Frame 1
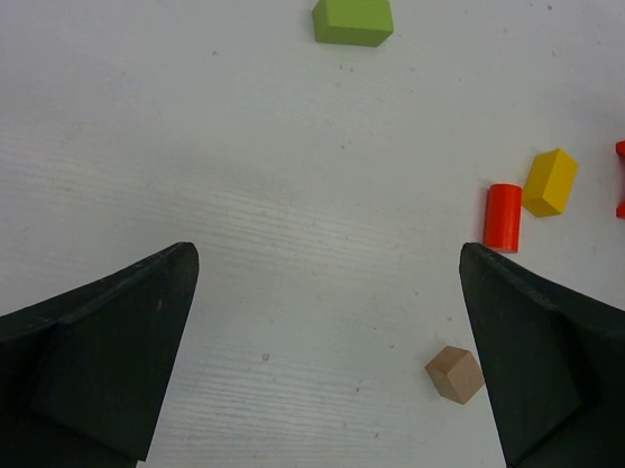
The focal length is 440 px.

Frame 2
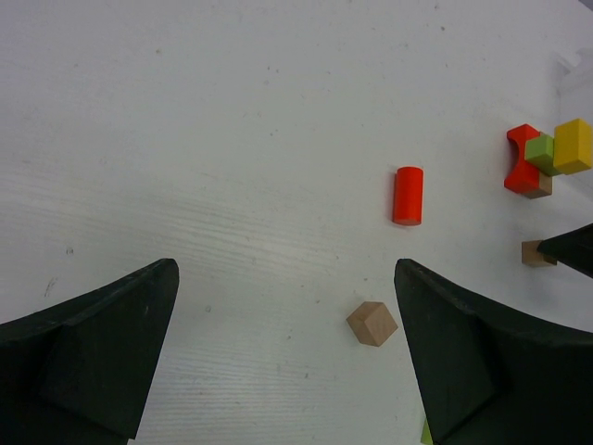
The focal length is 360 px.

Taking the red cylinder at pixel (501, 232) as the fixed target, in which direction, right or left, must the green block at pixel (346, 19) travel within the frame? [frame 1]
right

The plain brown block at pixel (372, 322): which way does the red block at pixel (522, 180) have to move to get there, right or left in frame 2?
left

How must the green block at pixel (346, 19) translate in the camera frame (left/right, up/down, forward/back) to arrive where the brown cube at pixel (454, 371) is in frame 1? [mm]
right 68, down 226, back 10

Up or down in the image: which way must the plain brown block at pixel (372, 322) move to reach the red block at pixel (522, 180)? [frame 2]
up

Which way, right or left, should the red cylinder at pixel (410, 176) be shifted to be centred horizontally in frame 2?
left

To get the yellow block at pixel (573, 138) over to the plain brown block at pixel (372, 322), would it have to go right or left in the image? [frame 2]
left

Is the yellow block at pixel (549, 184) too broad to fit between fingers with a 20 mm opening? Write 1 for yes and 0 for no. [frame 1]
1

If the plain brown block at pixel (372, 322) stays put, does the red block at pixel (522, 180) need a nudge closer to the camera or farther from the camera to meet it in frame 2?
closer

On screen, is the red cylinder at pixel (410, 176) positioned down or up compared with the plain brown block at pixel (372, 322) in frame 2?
up

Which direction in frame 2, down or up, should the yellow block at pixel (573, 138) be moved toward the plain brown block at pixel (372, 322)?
down

